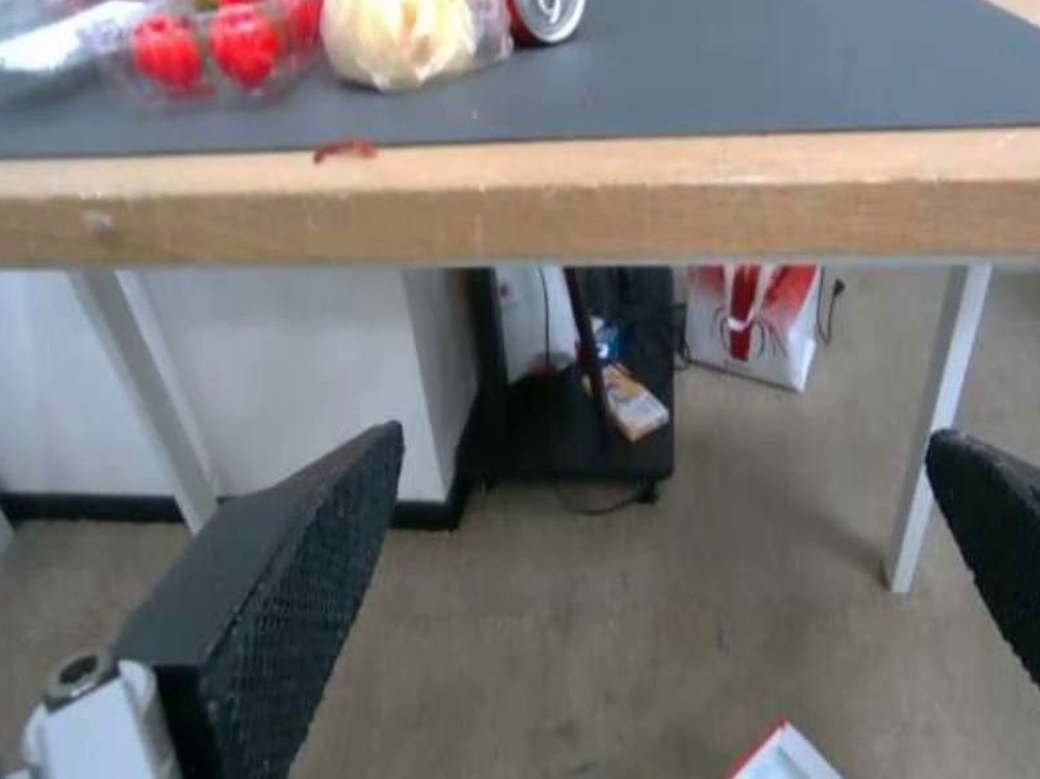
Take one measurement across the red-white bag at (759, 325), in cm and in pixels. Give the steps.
Actual size ~ 28.5 cm
Edges: (686, 321), (816, 329)
Apparent size = sqrt((816 - 686)**2 + (329 - 321)**2) = 130 px
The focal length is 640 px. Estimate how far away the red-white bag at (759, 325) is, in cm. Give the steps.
Depth = focal length * actual size / apparent size = 640 * 28.5 / 130 = 140.3 cm
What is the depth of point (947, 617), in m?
0.986
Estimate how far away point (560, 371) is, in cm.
134.8
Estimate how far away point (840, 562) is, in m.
1.083
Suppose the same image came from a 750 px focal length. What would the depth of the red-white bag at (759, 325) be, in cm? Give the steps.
Depth = focal length * actual size / apparent size = 750 * 28.5 / 130 = 164.4 cm
